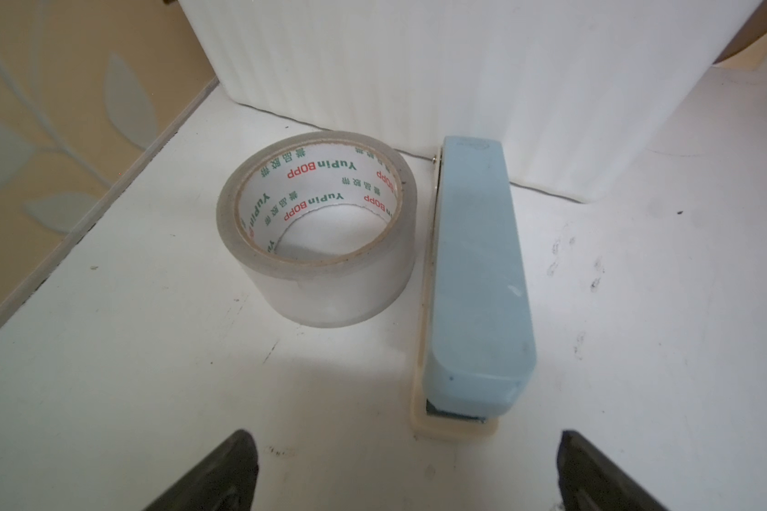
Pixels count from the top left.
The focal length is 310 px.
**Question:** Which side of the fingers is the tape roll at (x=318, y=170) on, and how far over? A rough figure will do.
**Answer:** 5 cm left

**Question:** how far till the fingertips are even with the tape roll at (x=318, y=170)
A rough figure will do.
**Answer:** about 13 cm

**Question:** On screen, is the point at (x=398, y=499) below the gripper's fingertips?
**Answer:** yes

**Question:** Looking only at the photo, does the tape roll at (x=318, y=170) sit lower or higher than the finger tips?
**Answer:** higher

